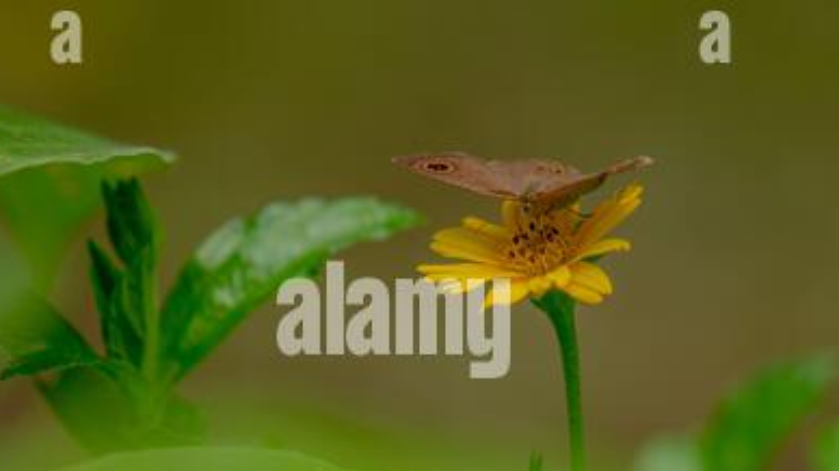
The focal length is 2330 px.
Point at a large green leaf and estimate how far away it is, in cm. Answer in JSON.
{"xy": [262, 266], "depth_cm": 35.2}
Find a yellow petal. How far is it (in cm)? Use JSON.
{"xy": [465, 271], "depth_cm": 30.5}
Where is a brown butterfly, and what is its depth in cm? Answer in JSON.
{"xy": [515, 176], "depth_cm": 31.3}
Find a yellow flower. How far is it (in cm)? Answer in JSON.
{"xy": [535, 249], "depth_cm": 30.9}
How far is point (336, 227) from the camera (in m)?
0.36
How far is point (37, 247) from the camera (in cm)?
37.4
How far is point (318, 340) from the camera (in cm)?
33.7
